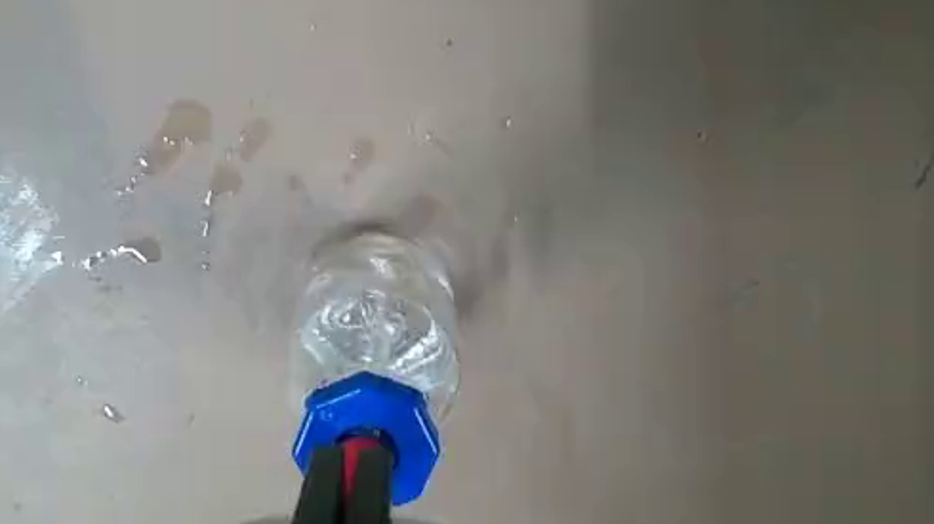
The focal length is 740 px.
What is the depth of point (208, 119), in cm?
26.6
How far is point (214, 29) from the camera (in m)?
0.258
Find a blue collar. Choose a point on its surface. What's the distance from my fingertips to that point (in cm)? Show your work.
Where the fingertips would meet: at (354, 482), depth: about 15.6 cm
Blue collar: at (366, 422), depth: about 17.5 cm
Ahead = object depth - fingertip depth = 17.5 - 15.6 = 1.9 cm
Right of the fingertips: about 0.2 cm
Down from the fingertips: about -0.8 cm
Distance = sqrt(ahead^2 + right^2 + down^2) = sqrt(1.9^2 + 0.2^2 + (-0.8)^2) = 2.1 cm
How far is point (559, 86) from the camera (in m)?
0.260
